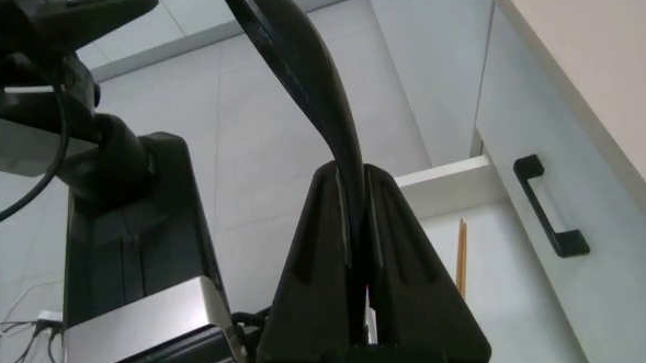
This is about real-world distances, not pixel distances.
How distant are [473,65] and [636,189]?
24.0 cm

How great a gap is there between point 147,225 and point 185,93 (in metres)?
1.45

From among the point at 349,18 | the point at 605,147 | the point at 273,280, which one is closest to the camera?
the point at 605,147

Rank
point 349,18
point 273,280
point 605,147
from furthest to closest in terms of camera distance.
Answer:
point 349,18
point 273,280
point 605,147

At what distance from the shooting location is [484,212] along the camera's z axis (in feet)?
1.96

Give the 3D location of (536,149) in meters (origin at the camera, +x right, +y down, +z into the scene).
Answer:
(0.175, -0.026, 0.290)

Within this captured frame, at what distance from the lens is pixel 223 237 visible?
1.24 meters

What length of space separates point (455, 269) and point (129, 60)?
1.84 m

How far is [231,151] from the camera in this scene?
141.5cm

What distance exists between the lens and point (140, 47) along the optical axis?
67.86 inches

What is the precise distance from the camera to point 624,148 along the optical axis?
17.5 cm

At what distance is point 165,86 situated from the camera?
176.2 cm

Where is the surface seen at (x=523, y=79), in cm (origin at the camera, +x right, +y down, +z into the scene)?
(15.5, -7.9, 27.3)

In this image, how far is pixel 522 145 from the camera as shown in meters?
0.32

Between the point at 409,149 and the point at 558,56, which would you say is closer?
the point at 558,56

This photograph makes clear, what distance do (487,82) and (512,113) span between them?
52mm

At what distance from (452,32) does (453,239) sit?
33.5 centimetres

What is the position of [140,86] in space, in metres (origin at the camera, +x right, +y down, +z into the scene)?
(-0.927, -0.487, 1.834)

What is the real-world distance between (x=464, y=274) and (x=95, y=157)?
52.5 cm

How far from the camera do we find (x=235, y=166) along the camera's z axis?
1374 millimetres

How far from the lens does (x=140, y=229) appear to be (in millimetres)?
385

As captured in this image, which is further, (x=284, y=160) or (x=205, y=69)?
(x=205, y=69)

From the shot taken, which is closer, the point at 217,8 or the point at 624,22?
the point at 624,22
